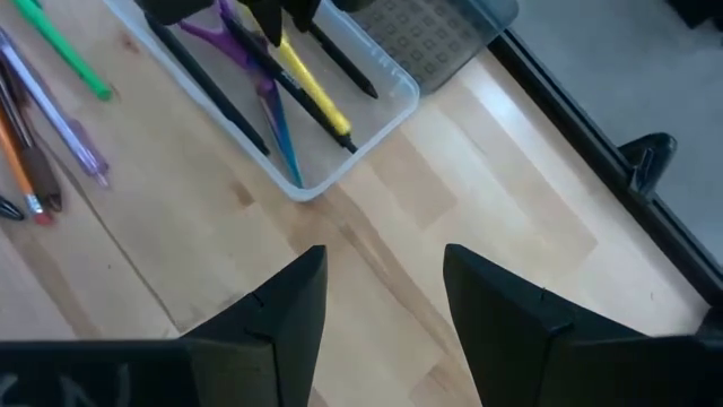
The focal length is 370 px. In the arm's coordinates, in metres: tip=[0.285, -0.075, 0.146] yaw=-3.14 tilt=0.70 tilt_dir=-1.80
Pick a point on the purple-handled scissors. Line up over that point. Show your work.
Purple-handled scissors: at (251, 66)
Where the gripper would land: (331, 300)
Gap right in the image ~ -0.071 m
Gap up in the image ~ 0.173 m
Image right, in the arm's axes = (cos(yaw), sin(yaw)) = (cos(-3.14), sin(-3.14)) = (-1.000, -0.002)
Image up, in the arm's axes = (-sin(yaw), cos(yaw)) = (0.002, -1.000)
Move = gap right * image right + gap up * image up = -0.071 * (-1.000, -0.002) + 0.173 * (0.002, -1.000) = (0.071, -0.173) m
Target = tip + move = (0.285, -0.075) + (0.071, -0.173) = (0.356, -0.248) m
Length of the move = sqrt(0.071**2 + (-0.173)**2) = 0.187 m
Lined up before the move (within 0.02 m)? 0.187 >= 0.02, so no
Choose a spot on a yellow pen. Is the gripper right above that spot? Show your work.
Yellow pen: at (307, 87)
Where the gripper would land: (331, 300)
Gap right in the image ~ -0.027 m
Gap up in the image ~ 0.156 m
Image right, in the arm's axes = (cos(yaw), sin(yaw)) = (cos(-3.14), sin(-3.14)) = (-1.000, -0.002)
Image up, in the arm's axes = (-sin(yaw), cos(yaw)) = (0.002, -1.000)
Move = gap right * image right + gap up * image up = -0.027 * (-1.000, -0.002) + 0.156 * (0.002, -1.000) = (0.027, -0.156) m
Target = tip + move = (0.285, -0.075) + (0.027, -0.156) = (0.312, -0.231) m
Length of the move = sqrt(0.027**2 + (-0.156)**2) = 0.158 m
Lined up (within 0.02 m)? 0.158 >= 0.02, so no
